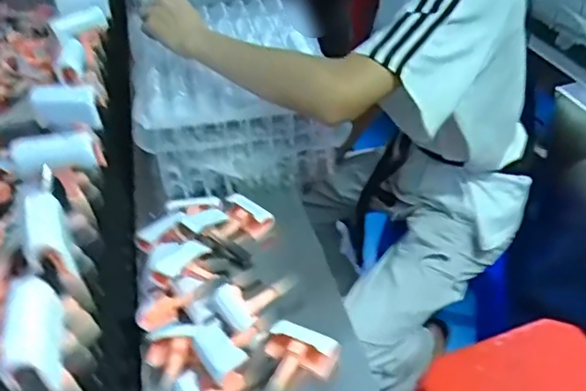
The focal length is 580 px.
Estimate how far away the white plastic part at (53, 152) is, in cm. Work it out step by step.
Edges: (9, 155), (93, 148)
Actual span ≈ 8.3 cm
Apparent span = √((93 - 9)² + (155 - 148)²) = 84 px
Distance from the camera = focal length · actual span / apparent span = 580 · 8.3 / 84 = 57.3 cm
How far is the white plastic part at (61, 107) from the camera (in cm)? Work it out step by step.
Edges: (29, 103), (96, 103)
Actual span ≈ 7.7 cm
Apparent span = 96 - 29 = 67 px
Distance from the camera = focal length · actual span / apparent span = 580 · 7.7 / 67 = 66.7 cm
